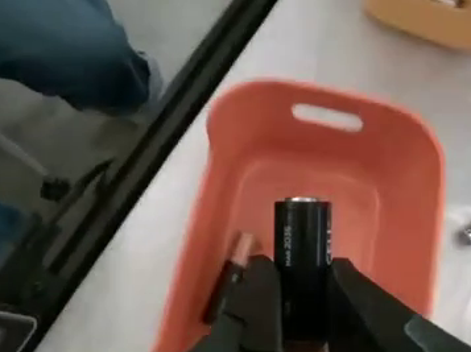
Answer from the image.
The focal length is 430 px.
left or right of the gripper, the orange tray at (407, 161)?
Right, judging by the image.
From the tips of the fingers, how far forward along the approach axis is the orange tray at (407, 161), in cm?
The orange tray at (407, 161): 10.5 centimeters.
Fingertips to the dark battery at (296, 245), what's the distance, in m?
approx 0.017 meters
